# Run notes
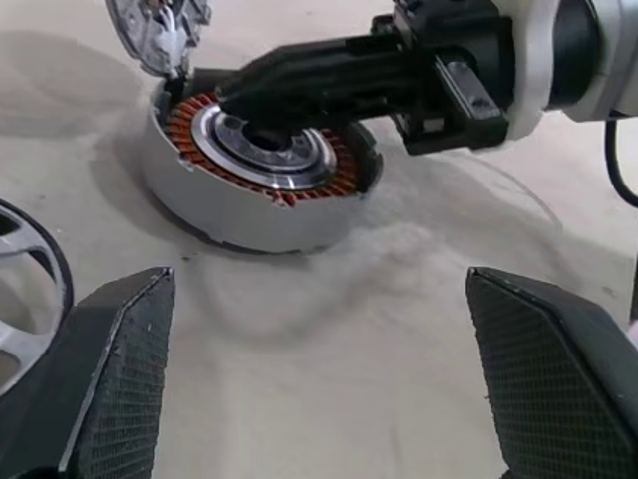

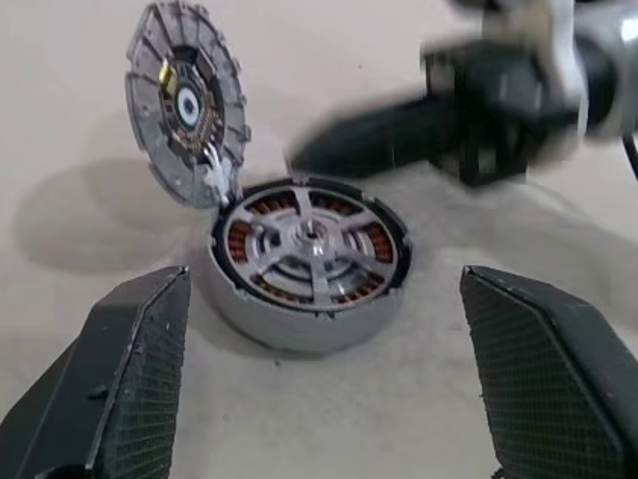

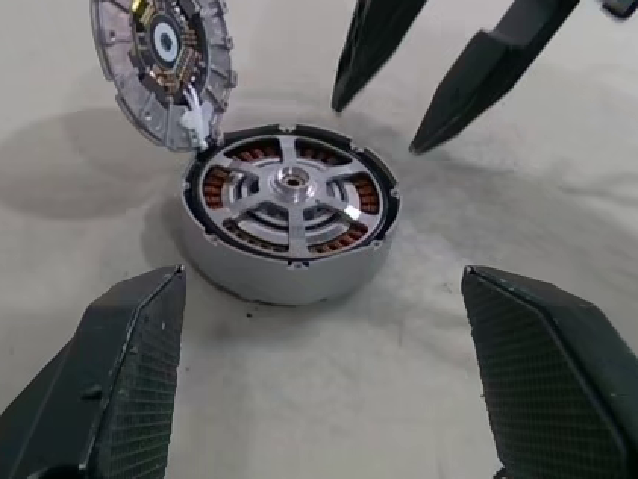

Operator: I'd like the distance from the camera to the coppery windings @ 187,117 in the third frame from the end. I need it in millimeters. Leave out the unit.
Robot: 230
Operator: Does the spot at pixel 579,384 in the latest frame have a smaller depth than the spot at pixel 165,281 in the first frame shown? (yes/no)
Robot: Yes
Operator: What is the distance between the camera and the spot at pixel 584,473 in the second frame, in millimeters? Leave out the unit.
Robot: 68
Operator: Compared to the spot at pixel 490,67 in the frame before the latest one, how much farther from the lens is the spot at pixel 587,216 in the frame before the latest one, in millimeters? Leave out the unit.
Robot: 87
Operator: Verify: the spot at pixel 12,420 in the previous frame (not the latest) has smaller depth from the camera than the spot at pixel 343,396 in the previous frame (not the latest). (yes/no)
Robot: Yes
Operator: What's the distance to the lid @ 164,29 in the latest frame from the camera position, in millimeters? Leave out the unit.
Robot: 219
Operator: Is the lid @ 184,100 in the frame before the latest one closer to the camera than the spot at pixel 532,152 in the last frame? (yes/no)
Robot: Yes
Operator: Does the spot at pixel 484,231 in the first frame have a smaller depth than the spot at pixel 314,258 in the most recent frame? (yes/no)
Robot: No
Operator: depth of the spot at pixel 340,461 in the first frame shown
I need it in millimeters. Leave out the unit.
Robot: 170
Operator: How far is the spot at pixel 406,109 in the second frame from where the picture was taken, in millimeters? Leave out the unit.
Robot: 262
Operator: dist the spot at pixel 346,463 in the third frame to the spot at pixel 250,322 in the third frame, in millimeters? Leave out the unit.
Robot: 63
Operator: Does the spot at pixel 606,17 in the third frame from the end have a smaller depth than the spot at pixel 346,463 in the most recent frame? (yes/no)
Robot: No
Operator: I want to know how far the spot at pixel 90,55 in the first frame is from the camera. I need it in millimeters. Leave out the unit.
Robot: 288
